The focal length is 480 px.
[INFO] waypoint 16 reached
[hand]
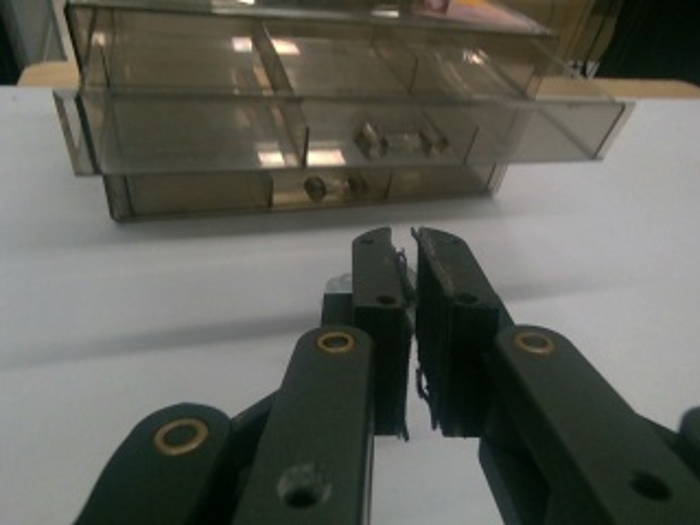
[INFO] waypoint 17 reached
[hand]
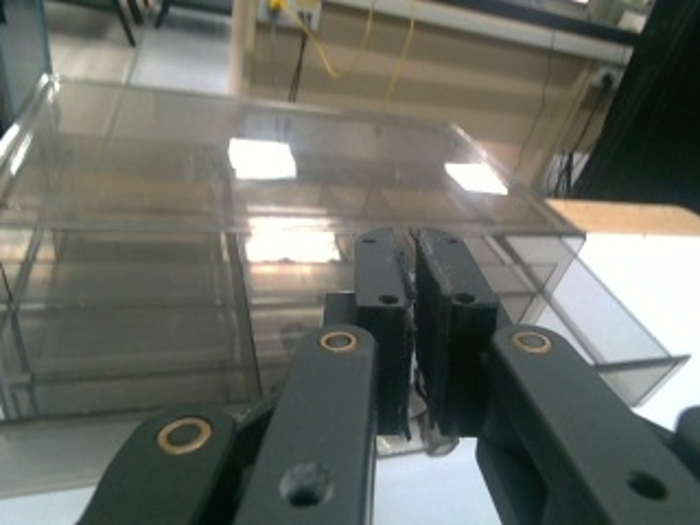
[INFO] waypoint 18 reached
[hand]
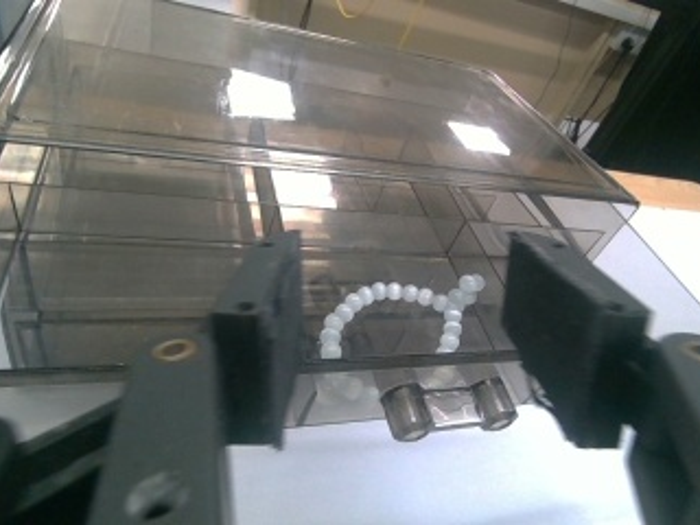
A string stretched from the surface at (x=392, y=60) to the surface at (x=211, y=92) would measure 11.9 centimeters.
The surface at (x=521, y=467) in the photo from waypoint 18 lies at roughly 21.0 centimeters from the camera.
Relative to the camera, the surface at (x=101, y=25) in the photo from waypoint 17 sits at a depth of 291.6 centimeters.
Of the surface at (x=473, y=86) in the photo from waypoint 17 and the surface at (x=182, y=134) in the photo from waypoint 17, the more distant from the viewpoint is the surface at (x=473, y=86) in the photo from waypoint 17.
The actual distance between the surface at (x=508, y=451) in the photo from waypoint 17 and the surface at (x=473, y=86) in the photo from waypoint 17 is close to 166.4 centimeters.
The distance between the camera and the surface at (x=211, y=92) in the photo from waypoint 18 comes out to 16.5 centimeters.
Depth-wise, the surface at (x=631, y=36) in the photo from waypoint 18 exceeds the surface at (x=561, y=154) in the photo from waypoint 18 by 140.1 centimeters.
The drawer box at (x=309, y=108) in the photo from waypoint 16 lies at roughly 16.5 centimeters from the camera.
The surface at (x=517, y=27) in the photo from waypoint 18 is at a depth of 149.3 centimeters.
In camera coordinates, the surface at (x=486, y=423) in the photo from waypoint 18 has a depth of 12.0 centimeters.
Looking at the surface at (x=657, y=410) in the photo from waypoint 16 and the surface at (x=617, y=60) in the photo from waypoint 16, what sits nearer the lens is the surface at (x=657, y=410) in the photo from waypoint 16.
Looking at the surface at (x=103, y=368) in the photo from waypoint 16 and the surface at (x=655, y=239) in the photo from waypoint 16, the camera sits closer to the surface at (x=103, y=368) in the photo from waypoint 16.
